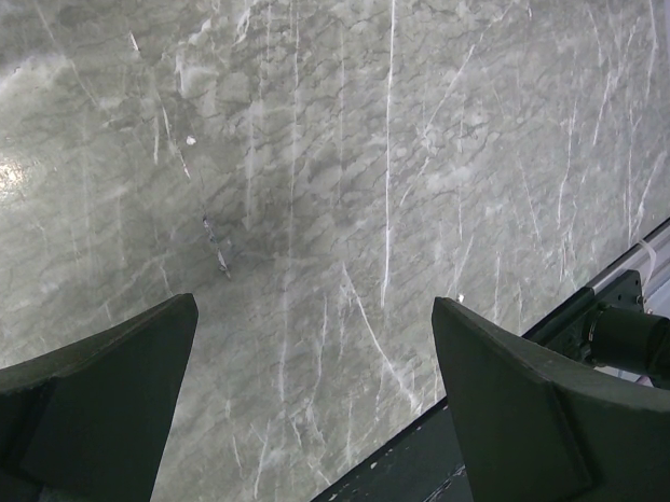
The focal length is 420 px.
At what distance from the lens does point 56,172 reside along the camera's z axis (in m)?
0.205

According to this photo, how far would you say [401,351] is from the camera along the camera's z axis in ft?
1.078

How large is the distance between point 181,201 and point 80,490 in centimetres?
17.7

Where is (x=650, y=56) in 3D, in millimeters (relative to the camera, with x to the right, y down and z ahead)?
(368, -227, 495)

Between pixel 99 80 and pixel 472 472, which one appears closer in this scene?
pixel 472 472

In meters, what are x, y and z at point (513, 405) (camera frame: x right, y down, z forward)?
(0.036, 0.031, 0.084)

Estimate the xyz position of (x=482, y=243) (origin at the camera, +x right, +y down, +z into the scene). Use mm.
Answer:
(128, -6, 367)

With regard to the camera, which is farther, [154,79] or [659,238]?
[659,238]

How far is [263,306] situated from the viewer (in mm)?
267

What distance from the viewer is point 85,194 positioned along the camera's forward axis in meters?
0.212

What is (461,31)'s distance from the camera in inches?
13.27

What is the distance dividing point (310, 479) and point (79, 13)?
31.3cm

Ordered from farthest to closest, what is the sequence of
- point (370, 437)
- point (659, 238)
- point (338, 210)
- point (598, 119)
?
point (659, 238) > point (598, 119) > point (370, 437) > point (338, 210)

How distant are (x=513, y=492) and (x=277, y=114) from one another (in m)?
0.234

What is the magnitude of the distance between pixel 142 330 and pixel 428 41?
304mm

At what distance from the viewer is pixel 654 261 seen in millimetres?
518

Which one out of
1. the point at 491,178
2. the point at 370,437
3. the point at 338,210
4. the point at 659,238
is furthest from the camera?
the point at 659,238

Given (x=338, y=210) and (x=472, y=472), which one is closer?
(x=472, y=472)

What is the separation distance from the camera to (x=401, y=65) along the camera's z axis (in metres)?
0.309

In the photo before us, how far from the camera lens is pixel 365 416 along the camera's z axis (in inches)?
12.41

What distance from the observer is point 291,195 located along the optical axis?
10.68 inches

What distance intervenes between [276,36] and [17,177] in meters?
0.163

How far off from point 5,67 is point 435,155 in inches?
10.63
